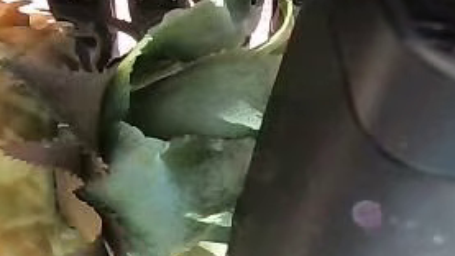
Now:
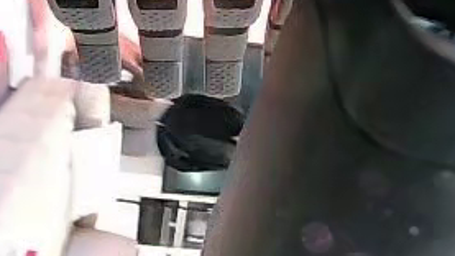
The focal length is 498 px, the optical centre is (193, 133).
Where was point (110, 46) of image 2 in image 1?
moved
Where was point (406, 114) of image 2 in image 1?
on the gripper
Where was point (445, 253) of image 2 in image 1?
on the gripper
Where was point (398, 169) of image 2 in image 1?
on the gripper
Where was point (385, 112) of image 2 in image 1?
on the gripper
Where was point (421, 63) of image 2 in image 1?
on the gripper
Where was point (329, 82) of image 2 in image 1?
on the gripper
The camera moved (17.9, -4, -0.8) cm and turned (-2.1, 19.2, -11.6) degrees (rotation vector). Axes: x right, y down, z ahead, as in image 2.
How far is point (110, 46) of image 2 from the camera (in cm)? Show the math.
In image 1: it moved, so can't triangulate
Estimated depth ≈ 15.3 cm
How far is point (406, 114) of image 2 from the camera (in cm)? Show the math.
In image 1: it moves with the camera, so can't triangulate
Estimated depth ≈ 5.2 cm
